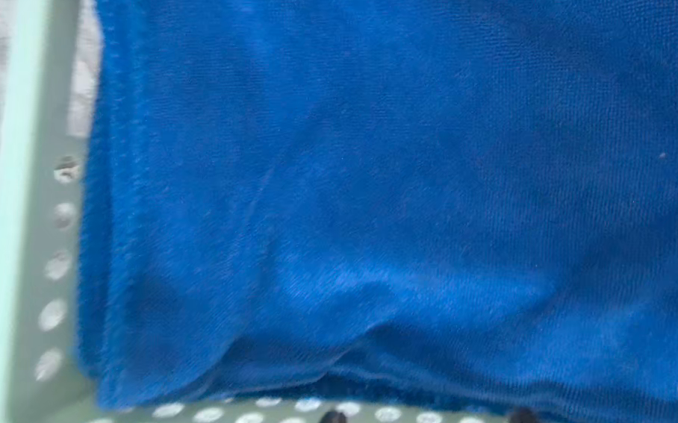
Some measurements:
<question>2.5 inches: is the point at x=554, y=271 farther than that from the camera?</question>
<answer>yes</answer>
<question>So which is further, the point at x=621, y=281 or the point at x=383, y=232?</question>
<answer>the point at x=383, y=232</answer>
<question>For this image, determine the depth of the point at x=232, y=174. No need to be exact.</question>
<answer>7 inches</answer>
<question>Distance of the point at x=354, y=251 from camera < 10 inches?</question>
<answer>yes</answer>
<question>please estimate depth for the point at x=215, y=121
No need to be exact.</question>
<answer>7 inches</answer>
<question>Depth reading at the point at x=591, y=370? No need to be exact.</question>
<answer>6 inches</answer>
